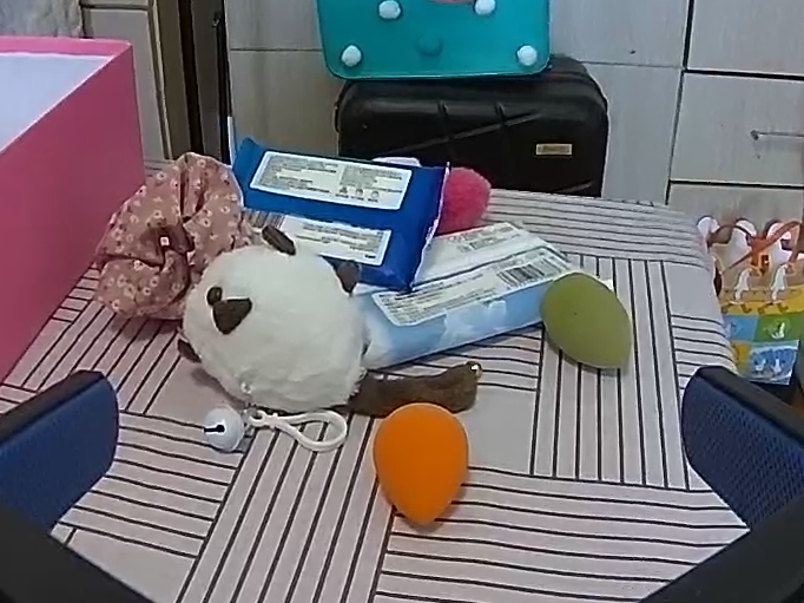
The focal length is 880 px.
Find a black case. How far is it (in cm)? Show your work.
Position in the image: (479, 124)
Opposite edges: (335, 105), (608, 129)
Size in pixels = √((608 − 335)² + (129 − 105)²) = 274 px
Actual size ≈ 35.3 cm
Depth = focal length × actual size / size in pixels = 880 × 35.3 / 274 = 113.4 cm
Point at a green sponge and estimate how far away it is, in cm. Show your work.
Position in the image: (587, 321)
Opposite edges: (541, 298), (635, 345)
Size in pixels = √((635 − 541)² + (345 − 298)²) = 105 px
Actual size ≈ 5.4 cm
Depth = focal length × actual size / size in pixels = 880 × 5.4 / 105 = 45.3 cm
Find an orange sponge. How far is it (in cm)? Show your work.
Position in the image: (422, 460)
Opposite edges: (374, 464), (467, 464)
Size in pixels = 467 − 374 = 93 px
Actual size ≈ 3.8 cm
Depth = focal length × actual size / size in pixels = 880 × 3.8 / 93 = 36.0 cm
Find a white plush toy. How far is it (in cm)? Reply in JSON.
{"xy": [278, 325], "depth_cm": 37.8}
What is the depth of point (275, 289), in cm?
38.2
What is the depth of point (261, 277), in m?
0.385
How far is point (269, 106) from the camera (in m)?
1.380
